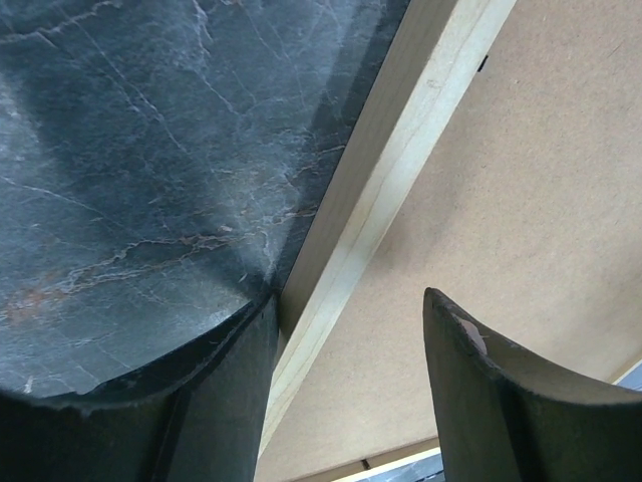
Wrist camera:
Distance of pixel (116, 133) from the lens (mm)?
95 mm.

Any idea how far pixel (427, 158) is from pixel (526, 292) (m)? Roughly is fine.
0.13 m.

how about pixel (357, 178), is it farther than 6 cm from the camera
Yes.

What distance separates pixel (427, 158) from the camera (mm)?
115 mm.

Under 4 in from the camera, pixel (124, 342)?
No.

